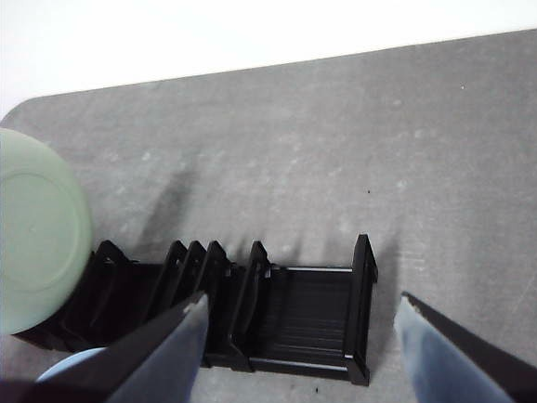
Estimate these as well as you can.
What distance is the green plate located at x=37, y=241 from the robot's fingertips?
=> My estimate: 34.2 centimetres.
The rack located at x=278, y=315: lateral and vertical shift needed to align the TCP?
=> Roughly 2.6 centimetres left and 18.0 centimetres down.
Would the hand remain short of the rack located at x=278, y=315 following a 20 centimetres forward move along its axis? Reply YES or NO.
=> YES
